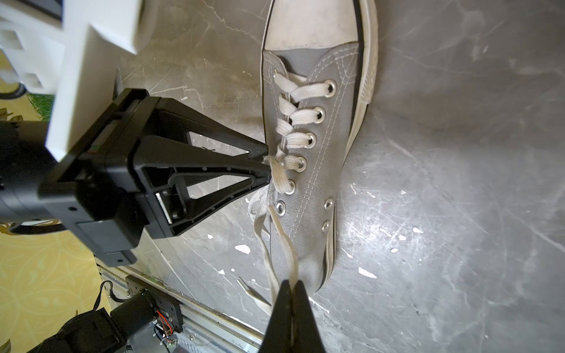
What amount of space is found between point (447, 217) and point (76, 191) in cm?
22.4

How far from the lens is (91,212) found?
0.10 m

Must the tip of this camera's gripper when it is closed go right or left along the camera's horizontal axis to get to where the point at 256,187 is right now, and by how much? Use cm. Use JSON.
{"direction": "left", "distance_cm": 2.5}

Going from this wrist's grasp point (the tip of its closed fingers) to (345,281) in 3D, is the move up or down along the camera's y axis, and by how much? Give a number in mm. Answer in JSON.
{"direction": "down", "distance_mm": 49}

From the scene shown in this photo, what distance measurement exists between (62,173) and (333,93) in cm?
15.1

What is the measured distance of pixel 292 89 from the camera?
137 mm

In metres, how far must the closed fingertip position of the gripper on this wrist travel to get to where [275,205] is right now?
0.06

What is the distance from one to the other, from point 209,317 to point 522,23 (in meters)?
0.48

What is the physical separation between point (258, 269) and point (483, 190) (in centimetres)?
23.9

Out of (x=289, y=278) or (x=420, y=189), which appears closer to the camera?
(x=289, y=278)

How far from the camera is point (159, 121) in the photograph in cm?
13.9

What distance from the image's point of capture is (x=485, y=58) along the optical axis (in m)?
0.12

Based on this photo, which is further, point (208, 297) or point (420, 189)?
point (208, 297)

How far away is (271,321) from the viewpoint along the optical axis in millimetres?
70

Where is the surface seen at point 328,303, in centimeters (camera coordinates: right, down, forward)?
(4.4, 13.0, 22.1)

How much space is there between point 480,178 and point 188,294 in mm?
450

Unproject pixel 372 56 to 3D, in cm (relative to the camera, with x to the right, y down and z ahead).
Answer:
(5.4, -7.3, 12.9)

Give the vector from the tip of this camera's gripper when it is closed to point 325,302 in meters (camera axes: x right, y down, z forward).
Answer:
(0.040, 0.081, 0.128)

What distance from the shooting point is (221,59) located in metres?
0.21

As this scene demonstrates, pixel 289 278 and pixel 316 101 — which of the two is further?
pixel 316 101

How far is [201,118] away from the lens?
5.83 inches

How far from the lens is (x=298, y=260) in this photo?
14.7 centimetres

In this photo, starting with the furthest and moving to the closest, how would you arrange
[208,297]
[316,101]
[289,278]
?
[208,297]
[316,101]
[289,278]

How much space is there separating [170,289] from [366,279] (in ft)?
1.32

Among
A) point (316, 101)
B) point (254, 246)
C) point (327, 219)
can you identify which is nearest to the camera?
point (316, 101)

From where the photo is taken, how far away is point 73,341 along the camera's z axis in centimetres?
32.6

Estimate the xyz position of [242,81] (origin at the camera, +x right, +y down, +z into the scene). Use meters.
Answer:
(-0.048, -0.094, 0.208)
